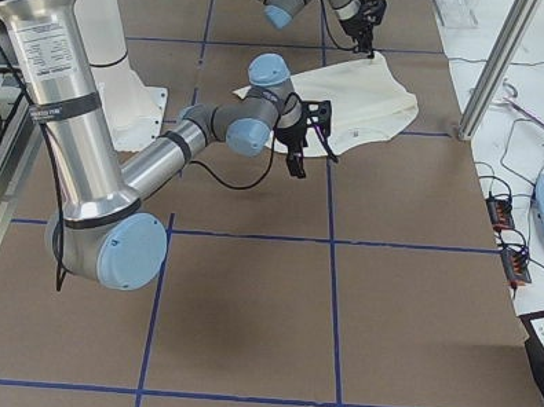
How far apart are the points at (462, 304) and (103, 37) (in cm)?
103.7
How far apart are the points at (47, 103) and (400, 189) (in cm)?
96.2
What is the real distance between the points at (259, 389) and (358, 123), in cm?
84.4
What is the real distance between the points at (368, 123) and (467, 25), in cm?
84.8
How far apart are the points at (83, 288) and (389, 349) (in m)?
0.687
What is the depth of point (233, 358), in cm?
106.2
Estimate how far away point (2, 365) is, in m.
1.053
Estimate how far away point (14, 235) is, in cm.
124.0
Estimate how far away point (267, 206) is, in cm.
130.0
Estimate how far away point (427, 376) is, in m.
1.041
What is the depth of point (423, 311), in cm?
112.7
